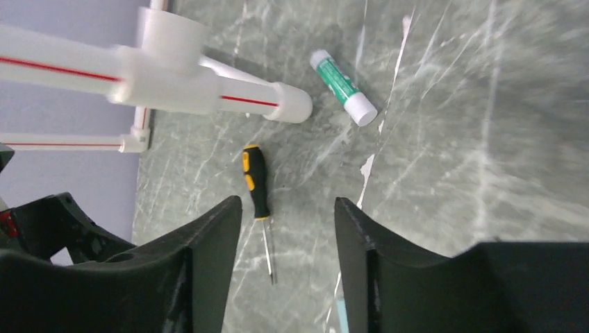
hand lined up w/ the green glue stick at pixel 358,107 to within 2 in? No.
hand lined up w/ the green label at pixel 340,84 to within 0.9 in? No.
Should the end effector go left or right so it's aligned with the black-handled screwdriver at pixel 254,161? It's left for the black-handled screwdriver at pixel 254,161.
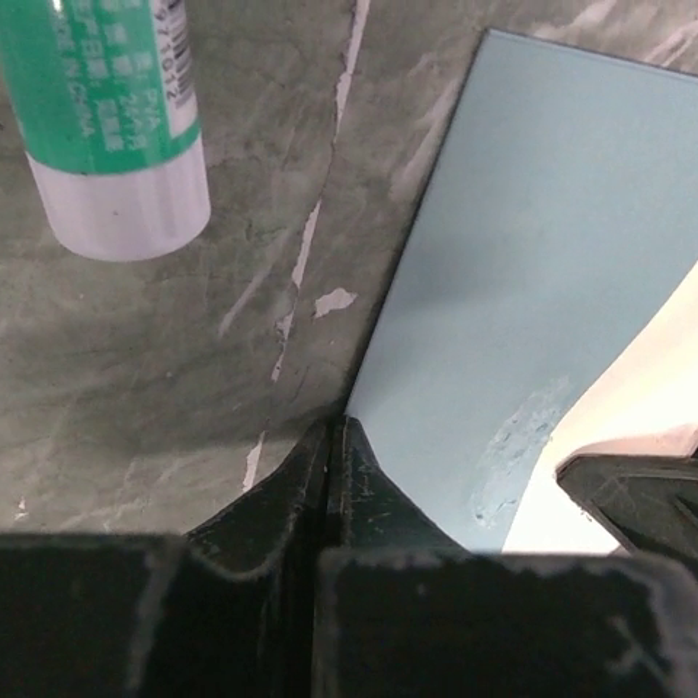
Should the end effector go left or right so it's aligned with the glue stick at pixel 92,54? It's left for the glue stick at pixel 92,54.
